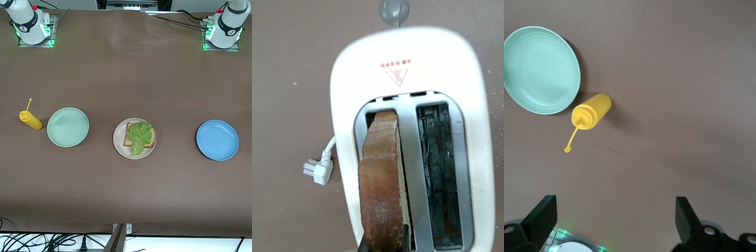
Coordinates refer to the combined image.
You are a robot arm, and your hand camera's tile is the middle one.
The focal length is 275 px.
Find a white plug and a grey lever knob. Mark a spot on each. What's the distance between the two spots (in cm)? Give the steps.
White plug: pixel (318, 168), depth ~ 38.1 cm
Grey lever knob: pixel (394, 8), depth ~ 22.0 cm
Difference in the image plane ~ 18.5 cm
Depth difference = 38.1 - 22.0 = 16.1 cm
Distance = sqrt(difference in the image plane**2 + depth difference**2) = sqrt(18.5**2 + 16.1**2) = 24.5 cm
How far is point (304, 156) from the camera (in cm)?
40.5
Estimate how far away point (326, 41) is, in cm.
36.9
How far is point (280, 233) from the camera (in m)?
0.436
